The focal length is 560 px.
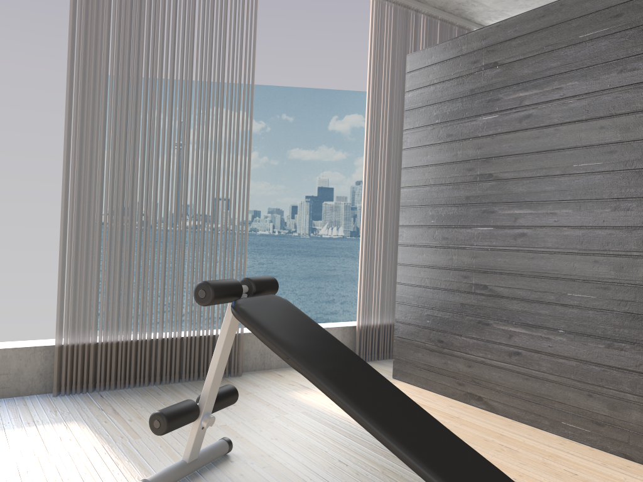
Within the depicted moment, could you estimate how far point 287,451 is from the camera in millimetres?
2346

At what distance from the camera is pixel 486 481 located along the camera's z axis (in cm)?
164

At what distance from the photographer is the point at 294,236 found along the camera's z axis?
32.8 m

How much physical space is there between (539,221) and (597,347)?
0.66 metres

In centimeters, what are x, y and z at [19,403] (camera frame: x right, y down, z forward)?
(-153, 82, 283)

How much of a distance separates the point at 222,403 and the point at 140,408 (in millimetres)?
902

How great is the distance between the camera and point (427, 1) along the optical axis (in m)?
4.29

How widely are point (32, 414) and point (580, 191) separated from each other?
9.26 feet

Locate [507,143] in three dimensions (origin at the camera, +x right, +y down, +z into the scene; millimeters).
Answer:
(1001, -525, 2995)

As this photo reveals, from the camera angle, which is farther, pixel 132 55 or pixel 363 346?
pixel 363 346

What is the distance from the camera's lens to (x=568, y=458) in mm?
2406

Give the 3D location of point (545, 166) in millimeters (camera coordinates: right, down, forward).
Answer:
(1128, -374, 2799)

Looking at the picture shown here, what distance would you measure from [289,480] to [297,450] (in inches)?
11.5

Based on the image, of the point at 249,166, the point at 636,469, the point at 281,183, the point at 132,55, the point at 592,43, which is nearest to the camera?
the point at 636,469

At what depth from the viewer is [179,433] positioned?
98.2 inches

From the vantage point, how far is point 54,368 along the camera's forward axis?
2.96 meters

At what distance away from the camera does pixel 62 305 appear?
9.82ft

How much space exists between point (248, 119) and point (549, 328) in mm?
31238

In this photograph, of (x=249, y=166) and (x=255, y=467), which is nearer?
(x=255, y=467)

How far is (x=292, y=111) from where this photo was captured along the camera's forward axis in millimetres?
32769

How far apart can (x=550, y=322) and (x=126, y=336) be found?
7.52 ft

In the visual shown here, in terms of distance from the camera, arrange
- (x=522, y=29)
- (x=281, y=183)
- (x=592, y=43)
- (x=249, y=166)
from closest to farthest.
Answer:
(x=592, y=43) < (x=522, y=29) < (x=249, y=166) < (x=281, y=183)

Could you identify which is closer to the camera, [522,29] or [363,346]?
[522,29]
